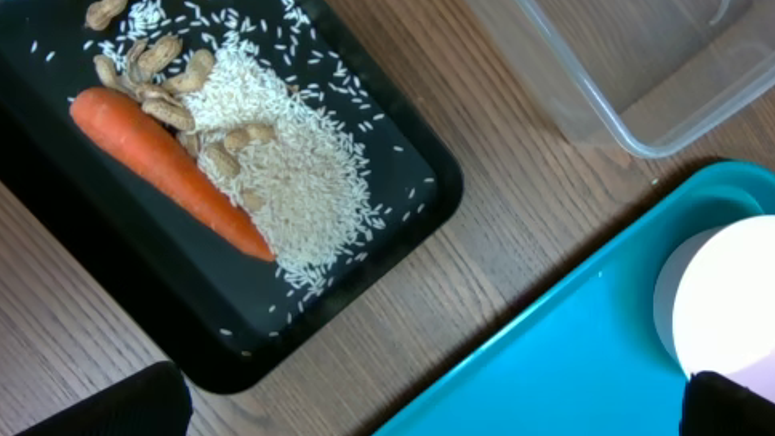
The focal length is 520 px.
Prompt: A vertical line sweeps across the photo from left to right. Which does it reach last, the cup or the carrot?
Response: the cup

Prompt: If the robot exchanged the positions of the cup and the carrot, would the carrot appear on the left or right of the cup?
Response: right

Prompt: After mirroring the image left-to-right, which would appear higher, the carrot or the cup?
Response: the carrot

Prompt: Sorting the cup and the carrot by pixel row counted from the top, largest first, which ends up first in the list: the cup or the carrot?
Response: the cup

